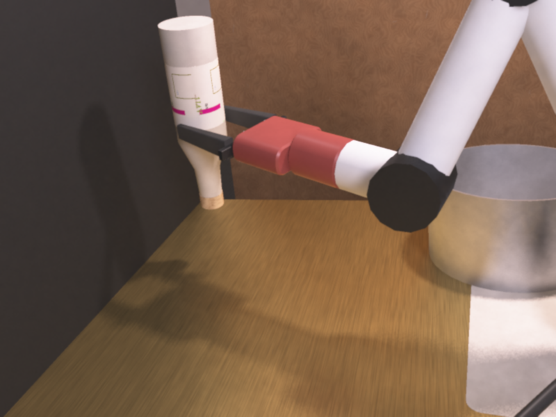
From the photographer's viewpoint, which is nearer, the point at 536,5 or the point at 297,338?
the point at 536,5

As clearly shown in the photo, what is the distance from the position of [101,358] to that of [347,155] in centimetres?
33.9

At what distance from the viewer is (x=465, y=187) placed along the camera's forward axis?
0.81 metres

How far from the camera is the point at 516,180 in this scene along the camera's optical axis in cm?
79.7

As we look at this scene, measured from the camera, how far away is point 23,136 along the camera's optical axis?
0.57 meters

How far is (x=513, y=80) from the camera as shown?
101.9 cm

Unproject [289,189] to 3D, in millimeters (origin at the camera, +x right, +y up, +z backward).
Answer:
(24, 40, -1209)

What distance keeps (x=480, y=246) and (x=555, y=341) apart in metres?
0.13

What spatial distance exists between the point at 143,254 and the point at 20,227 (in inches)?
10.08

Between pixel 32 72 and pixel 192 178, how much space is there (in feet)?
1.37

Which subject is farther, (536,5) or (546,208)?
(546,208)

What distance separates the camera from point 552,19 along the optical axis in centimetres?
46.1

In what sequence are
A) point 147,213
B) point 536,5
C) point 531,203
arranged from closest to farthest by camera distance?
point 536,5
point 531,203
point 147,213

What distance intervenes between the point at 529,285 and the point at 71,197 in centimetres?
52.6

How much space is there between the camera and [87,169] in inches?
26.68

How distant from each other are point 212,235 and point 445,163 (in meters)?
0.46

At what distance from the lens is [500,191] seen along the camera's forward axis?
81.0 cm

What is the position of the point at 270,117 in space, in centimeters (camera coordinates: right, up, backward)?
(-0.8, 10.1, -64.3)

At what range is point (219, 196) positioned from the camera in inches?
28.89

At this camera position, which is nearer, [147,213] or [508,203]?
[508,203]

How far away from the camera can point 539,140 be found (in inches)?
41.31

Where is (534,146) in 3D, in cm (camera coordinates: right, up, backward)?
(34.2, 8.2, -76.9)

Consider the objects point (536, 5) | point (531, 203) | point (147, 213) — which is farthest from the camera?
point (147, 213)
